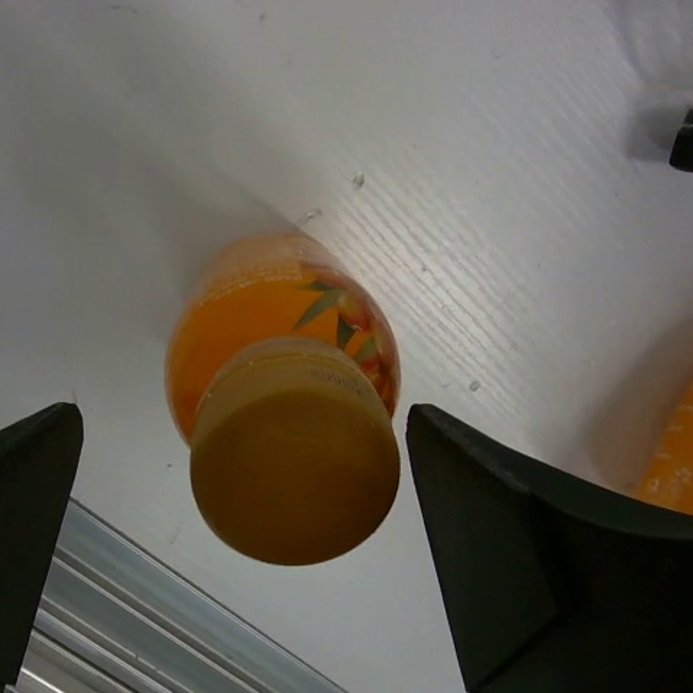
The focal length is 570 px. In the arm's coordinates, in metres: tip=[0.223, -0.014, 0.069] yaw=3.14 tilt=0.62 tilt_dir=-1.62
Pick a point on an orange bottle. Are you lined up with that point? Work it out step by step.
Orange bottle: at (284, 353)
Spot straight below the gripper: (242, 415)
Gap right in the picture: about 0.009 m
Gap up in the picture: about 0.025 m
Picture right, in the arm's axes = (cos(yaw), sin(yaw)) = (cos(3.14), sin(3.14)) = (-1.000, 0.002)
Picture up, in the arm's axes = (-sin(yaw), cos(yaw)) = (-0.002, -1.000)
Move = gap right * picture right + gap up * picture up = 0.009 * (-1.000, 0.002) + 0.025 * (-0.002, -1.000) = (-0.009, -0.025) m
Goal = tip + move = (0.223, -0.014) + (-0.009, -0.025) = (0.214, -0.039) m
Length of the move = sqrt((-0.009)^2 + (-0.025)^2) = 0.027 m
Lined up (within 0.02 m)? 0.027 >= 0.02, so no
